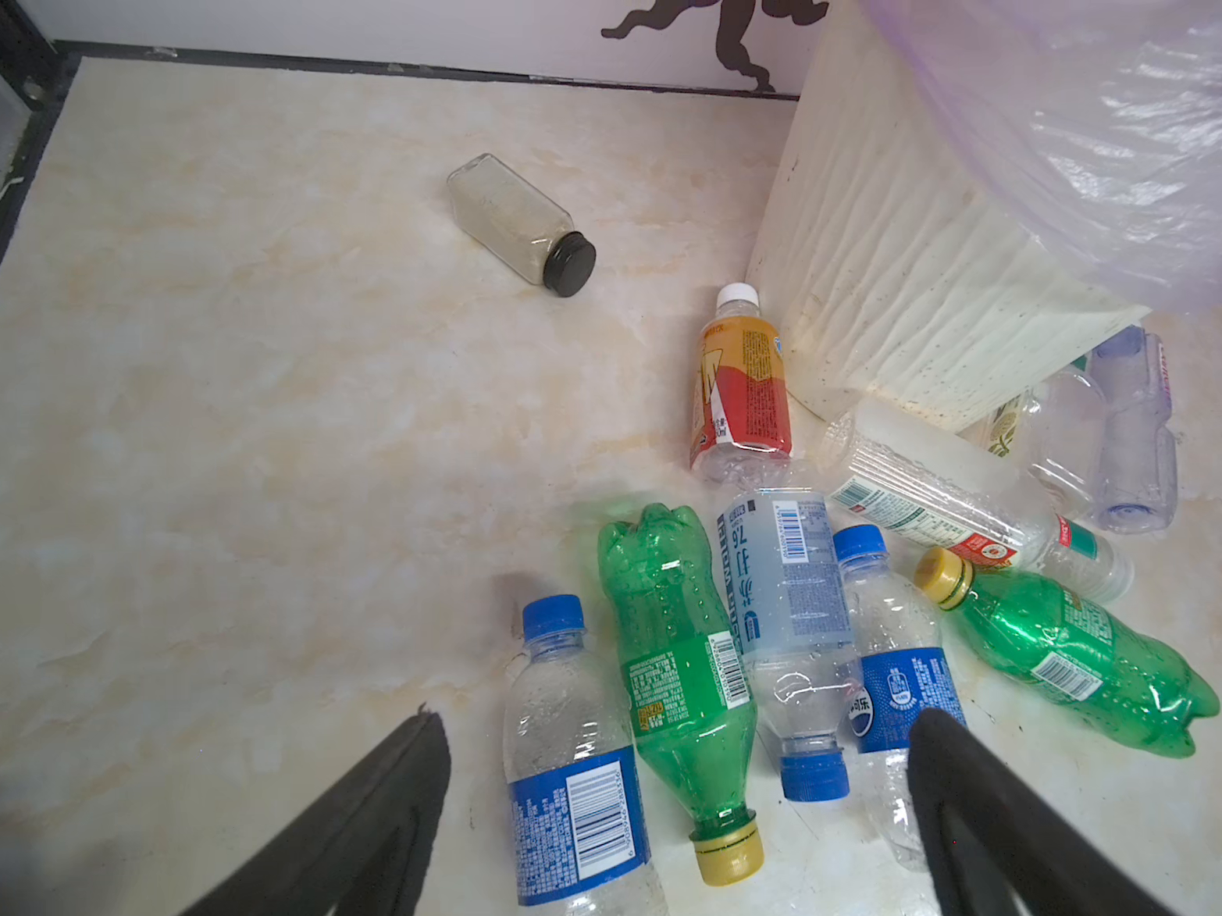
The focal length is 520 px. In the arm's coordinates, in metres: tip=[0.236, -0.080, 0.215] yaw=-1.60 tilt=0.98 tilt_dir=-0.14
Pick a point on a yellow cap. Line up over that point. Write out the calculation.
Yellow cap: pixel (729, 857)
Spot straight below the gripper: (613, 752)
Error right in the picture ≈ 0.052 m
Error up in the picture ≈ -0.036 m
Picture right, in the arm's axes = (cos(yaw), sin(yaw)) = (cos(-1.60), sin(-1.60)) = (-0.029, -1.000)
Picture up, in the arm's axes = (-sin(yaw), cos(yaw)) = (1.000, -0.029)
Move = error right × picture right + error up × picture up = 0.052 × (-0.029, -1.000) + (-0.036) × (1.000, -0.029) = (-0.038, -0.051) m
New position = tip + move = (0.236, -0.080) + (-0.038, -0.051) = (0.198, -0.131) m
Distance to move = √((-0.038)² + (-0.051)²) = 0.064 m
Lined up already (within 0.02 m)? 0.064 ≥ 0.02, so no
